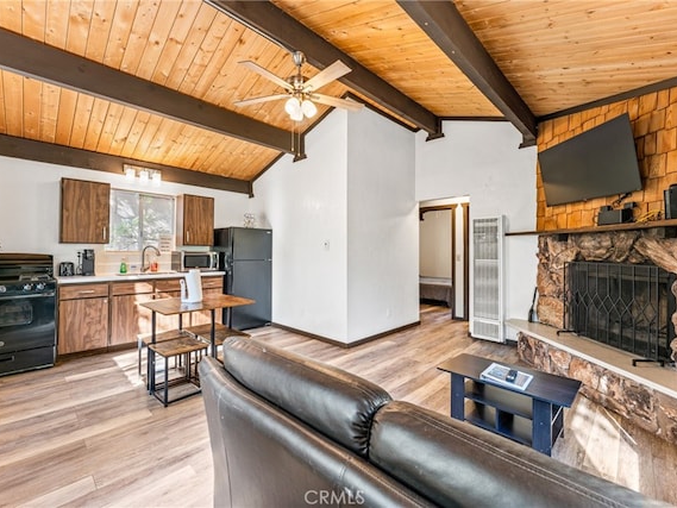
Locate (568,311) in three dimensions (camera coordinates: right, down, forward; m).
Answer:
(2.61, 0.65, 3.61)

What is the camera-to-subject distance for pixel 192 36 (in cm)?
308

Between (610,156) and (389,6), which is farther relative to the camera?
(610,156)

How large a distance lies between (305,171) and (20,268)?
3656 mm

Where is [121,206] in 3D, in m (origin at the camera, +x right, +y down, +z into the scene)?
(-3.26, -0.72, 4.83)

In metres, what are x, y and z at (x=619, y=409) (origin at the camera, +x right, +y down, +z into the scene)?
(2.30, 1.28, 2.61)

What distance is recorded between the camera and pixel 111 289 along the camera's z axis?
13.3ft

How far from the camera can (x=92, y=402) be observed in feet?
9.16

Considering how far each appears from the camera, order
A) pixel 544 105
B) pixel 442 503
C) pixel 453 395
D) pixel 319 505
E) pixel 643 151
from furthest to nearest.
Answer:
1. pixel 544 105
2. pixel 643 151
3. pixel 453 395
4. pixel 319 505
5. pixel 442 503

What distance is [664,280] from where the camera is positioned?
264cm

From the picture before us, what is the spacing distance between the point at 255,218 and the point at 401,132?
10.00ft

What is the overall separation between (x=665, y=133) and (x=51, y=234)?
6.82 meters

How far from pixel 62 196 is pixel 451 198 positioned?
545 centimetres

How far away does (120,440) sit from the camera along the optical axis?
226 cm

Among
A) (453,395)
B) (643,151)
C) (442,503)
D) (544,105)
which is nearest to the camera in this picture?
(442,503)

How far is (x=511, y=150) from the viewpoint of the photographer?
15.0ft

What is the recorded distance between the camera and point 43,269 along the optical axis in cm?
368

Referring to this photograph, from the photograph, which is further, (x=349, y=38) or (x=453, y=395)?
(x=349, y=38)

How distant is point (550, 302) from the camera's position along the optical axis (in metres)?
3.86

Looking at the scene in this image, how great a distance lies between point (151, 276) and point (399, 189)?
12.8 ft

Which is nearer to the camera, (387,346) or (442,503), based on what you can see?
(442,503)

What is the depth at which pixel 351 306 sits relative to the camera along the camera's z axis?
4.40 m

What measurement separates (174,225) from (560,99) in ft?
18.6
